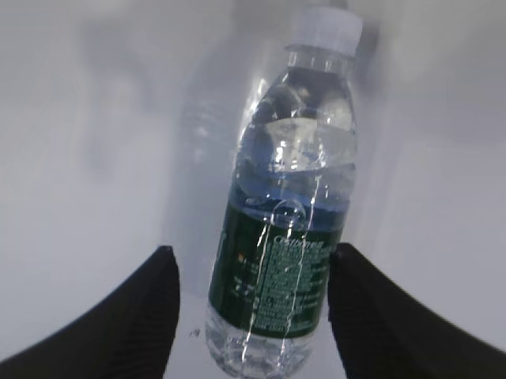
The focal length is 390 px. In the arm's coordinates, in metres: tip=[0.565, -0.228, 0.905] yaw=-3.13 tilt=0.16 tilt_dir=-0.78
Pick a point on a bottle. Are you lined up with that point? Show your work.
Bottle: at (294, 171)
Going straight down, the gripper lands at: (262, 195)
Gap right in the image ≈ 0.014 m
Gap up in the image ≈ 0.011 m
Image right, in the arm's axes = (cos(yaw), sin(yaw)) = (cos(-3.13), sin(-3.13)) = (-1.000, -0.012)
Image up, in the arm's axes = (-sin(yaw), cos(yaw)) = (0.012, -1.000)
Move = gap right · image right + gap up · image up = 0.014 · (-1.000, -0.012) + 0.011 · (0.012, -1.000) = (-0.014, -0.011) m
Target = tip + move = (0.565, -0.228) + (-0.014, -0.011) = (0.551, -0.239) m
Length of the move = √((-0.014)² + (-0.011)²) = 0.018 m
Lined up (within 0.02 m)? 0.018 < 0.02, so yes
